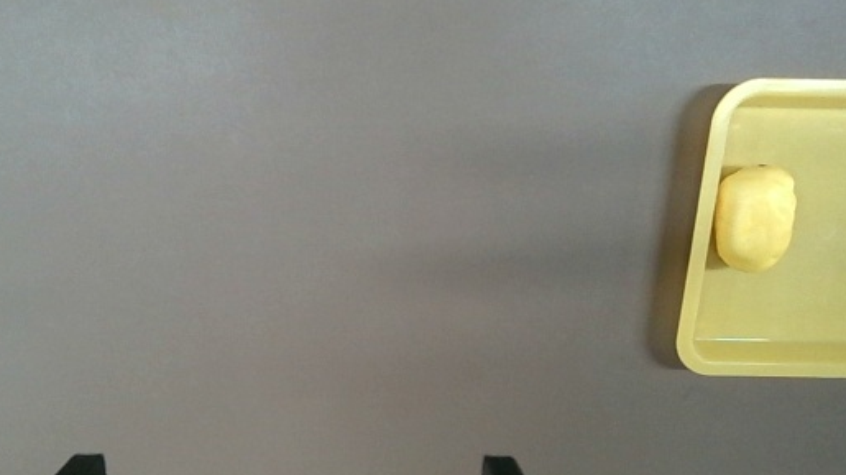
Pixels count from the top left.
Which side border of the image, right or left, has more space between it and the potato?
a) left
b) right
Answer: a
To centre the potato in the photo, should the potato be slid left or right, as seen from the camera?
a) left
b) right
Answer: a
